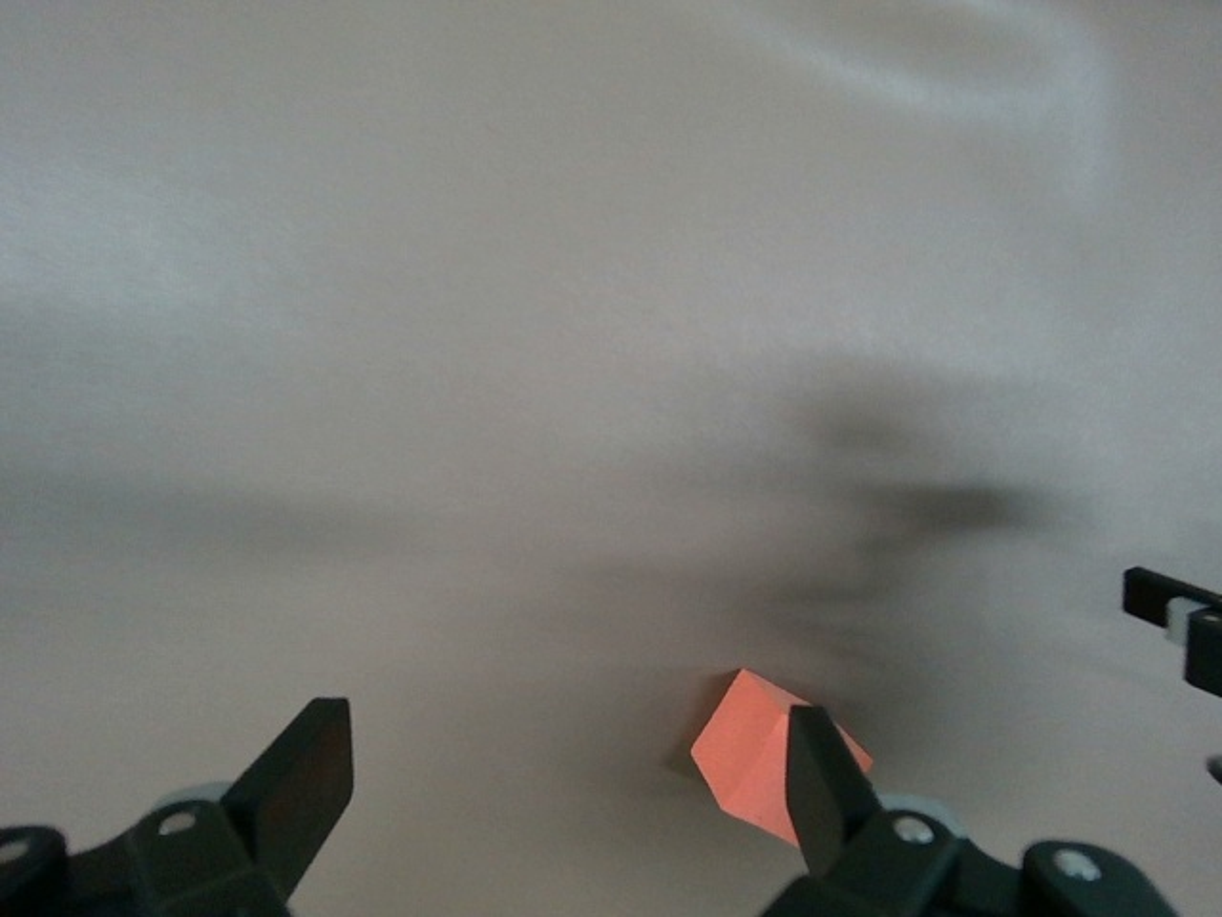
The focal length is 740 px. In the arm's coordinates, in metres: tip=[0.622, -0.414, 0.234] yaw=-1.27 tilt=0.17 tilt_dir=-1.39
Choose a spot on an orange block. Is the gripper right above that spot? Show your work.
Orange block: at (749, 751)
Spot straight below the gripper: (523, 537)
Offset right in the image ≈ 0.111 m
Offset up in the image ≈ -0.112 m
Image right, in the arm's axes = (cos(yaw), sin(yaw)) = (cos(-1.27), sin(-1.27)) = (0.296, -0.955)
Image up, in the arm's axes = (-sin(yaw), cos(yaw)) = (0.955, 0.296)
Move = offset right × image right + offset up × image up = 0.111 × (0.296, -0.955) + (-0.112) × (0.955, 0.296) = (-0.074, -0.139) m
New position = tip + move = (0.622, -0.414) + (-0.074, -0.139) = (0.548, -0.553) m
Length of the move = √((-0.074)² + (-0.139)²) = 0.157 m
Lined up (within 0.02 m)? 0.157 ≥ 0.02, so no
